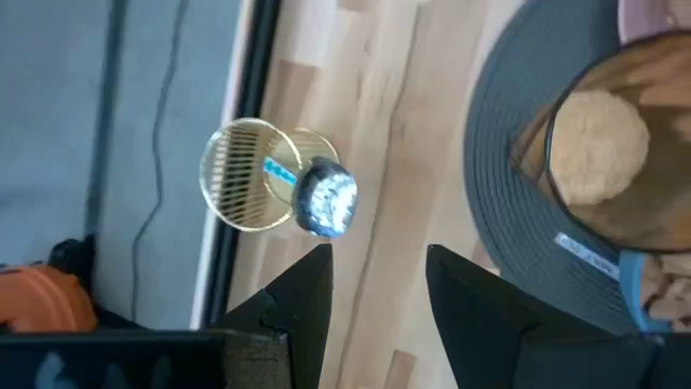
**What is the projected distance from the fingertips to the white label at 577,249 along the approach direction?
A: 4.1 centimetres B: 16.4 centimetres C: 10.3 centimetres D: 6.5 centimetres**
B

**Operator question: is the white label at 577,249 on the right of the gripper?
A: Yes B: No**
A

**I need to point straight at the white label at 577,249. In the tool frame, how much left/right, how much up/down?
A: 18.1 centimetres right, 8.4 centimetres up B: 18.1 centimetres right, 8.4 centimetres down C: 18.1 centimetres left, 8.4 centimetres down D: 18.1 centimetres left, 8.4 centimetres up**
B

